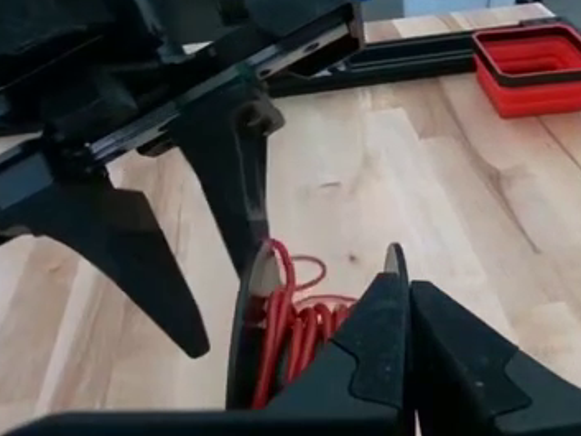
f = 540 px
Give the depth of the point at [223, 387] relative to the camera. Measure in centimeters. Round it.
35
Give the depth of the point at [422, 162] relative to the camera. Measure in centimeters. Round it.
49
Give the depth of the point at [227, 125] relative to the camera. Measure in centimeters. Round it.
17
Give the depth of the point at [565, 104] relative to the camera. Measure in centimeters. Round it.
51
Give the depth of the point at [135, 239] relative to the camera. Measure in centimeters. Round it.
20
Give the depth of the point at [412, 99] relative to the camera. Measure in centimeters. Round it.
58
